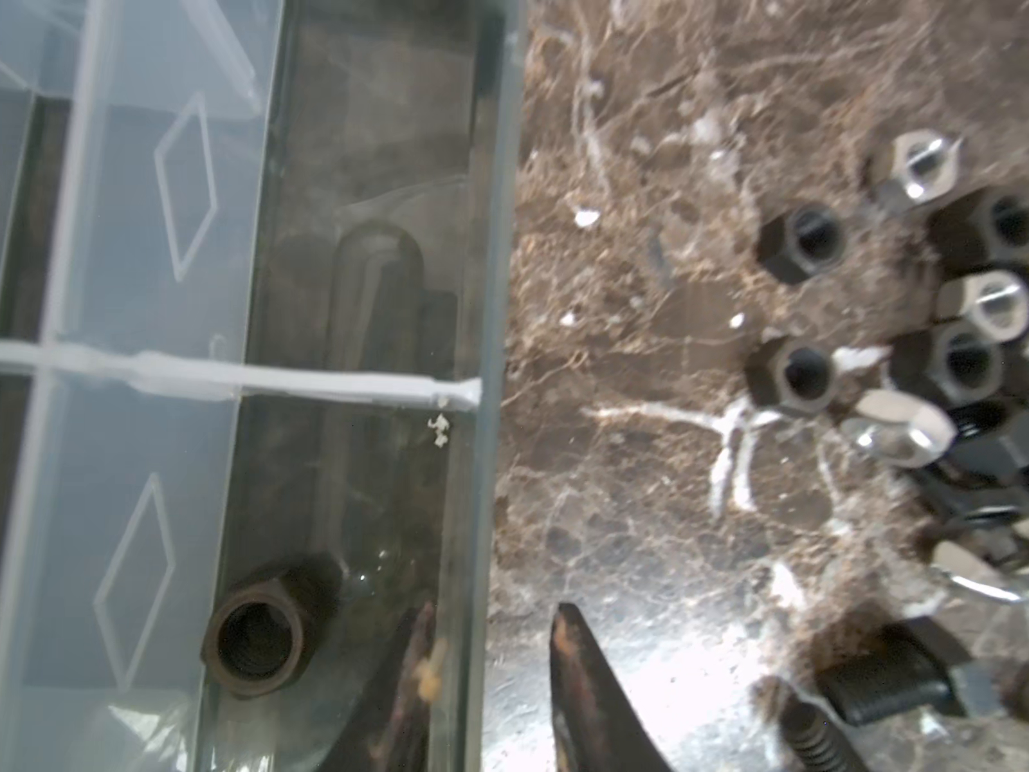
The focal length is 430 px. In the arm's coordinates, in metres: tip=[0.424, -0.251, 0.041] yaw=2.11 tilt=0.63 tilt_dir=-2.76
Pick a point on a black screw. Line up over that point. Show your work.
Black screw: at (815, 738)
Where the gripper would land: (481, 590)
Error right in the image ~ 0.088 m
Error up in the image ~ -0.035 m
Image right, in the arm's axes = (cos(yaw), sin(yaw)) = (cos(2.11), sin(2.11)) = (-0.513, 0.858)
Image up, in the arm's axes = (-sin(yaw), cos(yaw)) = (-0.858, -0.513)
Move = error right * image right + error up * image up = 0.088 * (-0.513, 0.858) + (-0.035) * (-0.858, -0.513) = (-0.015, 0.093) m
New position = tip + move = (0.424, -0.251) + (-0.015, 0.093) = (0.409, -0.158) m
Distance to move = sqrt((-0.015)**2 + 0.093**2) = 0.094 m
Lined up before moving (within 0.02 m)? 0.094 >= 0.02, so no
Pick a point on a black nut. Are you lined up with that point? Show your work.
Black nut: at (802, 245)
Where the gripper would land: (481, 590)
Error right in the image ~ 0.099 m
Error up in the image ~ 0.096 m
Image right, in the arm's axes = (cos(yaw), sin(yaw)) = (cos(2.11), sin(2.11)) = (-0.513, 0.858)
Image up, in the arm's axes = (-sin(yaw), cos(yaw)) = (-0.858, -0.513)
Move = error right * image right + error up * image up = 0.099 * (-0.513, 0.858) + 0.096 * (-0.858, -0.513) = (-0.133, 0.036) m
New position = tip + move = (0.424, -0.251) + (-0.133, 0.036) = (0.291, -0.215) m
Distance to move = sqrt((-0.133)**2 + 0.036**2) = 0.138 m
Lined up (within 0.02 m)? 0.138 >= 0.02, so no
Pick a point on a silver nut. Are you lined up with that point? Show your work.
Silver nut: at (986, 298)
Where the gripper would land: (481, 590)
Error right in the image ~ 0.165 m
Error up in the image ~ 0.082 m
Image right, in the arm's axes = (cos(yaw), sin(yaw)) = (cos(2.11), sin(2.11)) = (-0.513, 0.858)
Image up, in the arm's axes = (-sin(yaw), cos(yaw)) = (-0.858, -0.513)
Move = error right * image right + error up * image up = 0.165 * (-0.513, 0.858) + 0.082 * (-0.858, -0.513) = (-0.155, 0.100) m
New position = tip + move = (0.424, -0.251) + (-0.155, 0.100) = (0.269, -0.151) m
Distance to move = sqrt((-0.155)**2 + 0.100**2) = 0.184 m
Lined up (within 0.02 m)? 0.184 >= 0.02, so no
